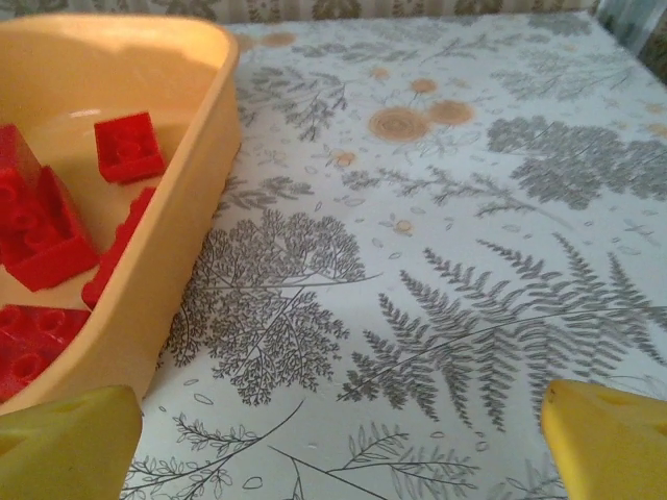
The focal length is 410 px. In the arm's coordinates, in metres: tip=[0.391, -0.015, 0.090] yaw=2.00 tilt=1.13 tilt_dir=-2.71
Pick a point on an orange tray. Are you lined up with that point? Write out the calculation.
Orange tray: pixel (198, 208)
Going straight down, the gripper lands at: (343, 473)
Offset right in the picture ≈ -0.065 m
Offset up in the picture ≈ 0.103 m
Picture right, in the arm's axes = (cos(yaw), sin(yaw)) = (cos(2.00), sin(2.00)) = (-0.416, 0.909)
Picture up, in the arm's axes = (-sin(yaw), cos(yaw)) = (-0.909, -0.416)
Move = offset right × picture right + offset up × picture up = -0.065 × (-0.416, 0.909) + 0.103 × (-0.909, -0.416) = (-0.067, -0.102) m
New position = tip + move = (0.391, -0.015) + (-0.067, -0.102) = (0.324, -0.117) m
Length of the move = √((-0.067)² + (-0.102)²) = 0.122 m
Lined up (within 0.02 m)? 0.122 ≥ 0.02, so no
